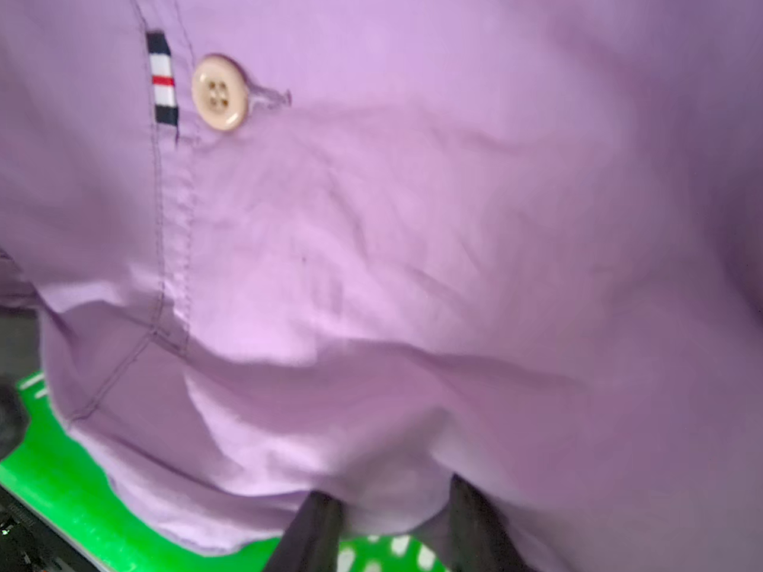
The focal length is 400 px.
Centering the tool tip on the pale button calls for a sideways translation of 0.039 metres left.
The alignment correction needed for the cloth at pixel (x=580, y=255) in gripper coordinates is 0.035 metres right and 0.057 metres up.
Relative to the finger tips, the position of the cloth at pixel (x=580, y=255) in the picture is higher.
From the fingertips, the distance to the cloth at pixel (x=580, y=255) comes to 0.067 metres.
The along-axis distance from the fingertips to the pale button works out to 0.031 metres.
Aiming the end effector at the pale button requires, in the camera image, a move up.
